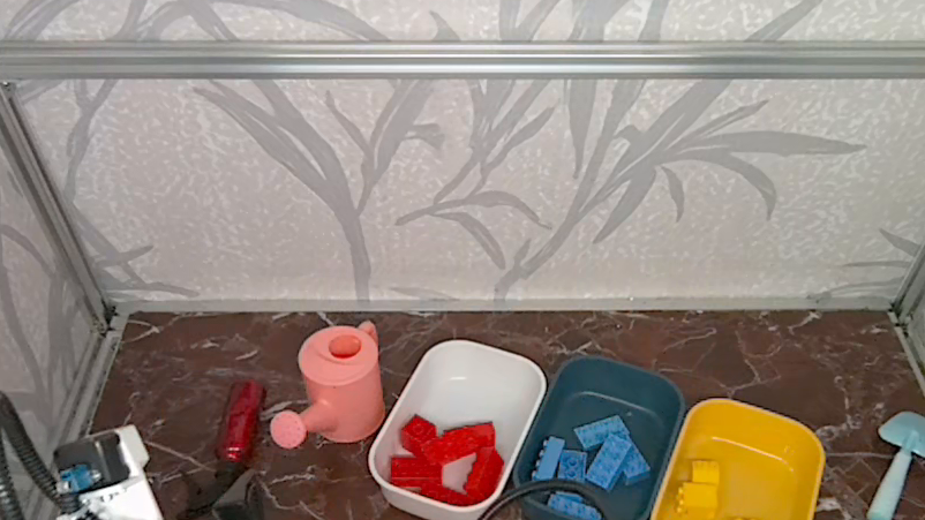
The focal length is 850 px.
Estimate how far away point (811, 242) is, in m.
1.203
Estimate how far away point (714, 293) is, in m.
1.271
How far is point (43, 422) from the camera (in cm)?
113.0
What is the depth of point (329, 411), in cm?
102.0
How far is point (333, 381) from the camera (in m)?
1.004
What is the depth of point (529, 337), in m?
1.199
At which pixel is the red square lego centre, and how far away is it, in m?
(418, 435), 1.040 m
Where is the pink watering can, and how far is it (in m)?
(340, 363), 1.012 m
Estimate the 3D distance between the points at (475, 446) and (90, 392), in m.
0.549
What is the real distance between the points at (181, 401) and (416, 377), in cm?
32.2
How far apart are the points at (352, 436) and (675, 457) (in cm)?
39.8
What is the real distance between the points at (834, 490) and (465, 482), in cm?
45.0
